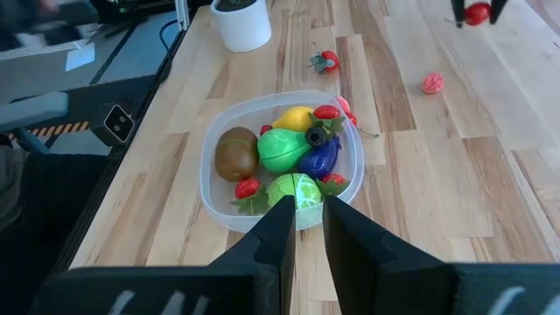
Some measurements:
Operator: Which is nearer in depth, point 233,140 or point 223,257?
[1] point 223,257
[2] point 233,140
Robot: 1
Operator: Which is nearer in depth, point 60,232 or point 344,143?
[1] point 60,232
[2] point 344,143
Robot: 2
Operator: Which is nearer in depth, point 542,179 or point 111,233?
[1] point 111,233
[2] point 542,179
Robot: 2
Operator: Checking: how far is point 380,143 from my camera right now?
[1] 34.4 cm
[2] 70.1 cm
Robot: 1
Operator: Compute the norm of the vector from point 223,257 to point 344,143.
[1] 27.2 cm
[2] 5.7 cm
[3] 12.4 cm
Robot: 1
